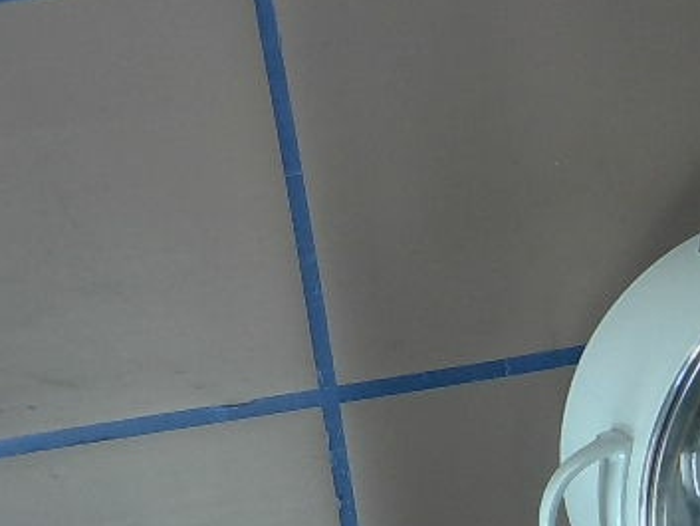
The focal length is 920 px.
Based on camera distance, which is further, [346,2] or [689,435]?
[346,2]

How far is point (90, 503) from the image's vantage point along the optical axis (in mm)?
495

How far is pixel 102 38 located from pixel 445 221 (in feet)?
0.68

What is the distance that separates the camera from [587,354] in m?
0.50

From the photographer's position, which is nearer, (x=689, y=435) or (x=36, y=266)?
(x=689, y=435)

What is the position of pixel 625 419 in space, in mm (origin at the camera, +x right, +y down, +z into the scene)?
(129, 74, 432)

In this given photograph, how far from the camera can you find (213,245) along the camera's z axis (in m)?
0.50

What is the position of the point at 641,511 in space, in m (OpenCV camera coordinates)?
(0.123, 0.104, 0.384)

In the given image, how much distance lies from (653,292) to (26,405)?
0.34 metres

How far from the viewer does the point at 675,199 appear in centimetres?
50.3

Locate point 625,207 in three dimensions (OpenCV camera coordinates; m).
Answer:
(0.147, -0.029, 0.502)

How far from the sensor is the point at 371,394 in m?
0.50

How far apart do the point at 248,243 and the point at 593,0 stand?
22.2 centimetres

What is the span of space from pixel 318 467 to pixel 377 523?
0.148ft

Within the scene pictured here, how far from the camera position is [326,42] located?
499 millimetres

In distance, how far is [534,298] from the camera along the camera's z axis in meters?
0.50

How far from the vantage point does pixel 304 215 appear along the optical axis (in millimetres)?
499

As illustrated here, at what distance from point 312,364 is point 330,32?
0.18 m

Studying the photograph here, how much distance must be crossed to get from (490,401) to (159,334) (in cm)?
18.5

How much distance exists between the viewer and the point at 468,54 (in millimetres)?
501

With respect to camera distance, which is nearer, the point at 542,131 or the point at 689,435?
the point at 689,435
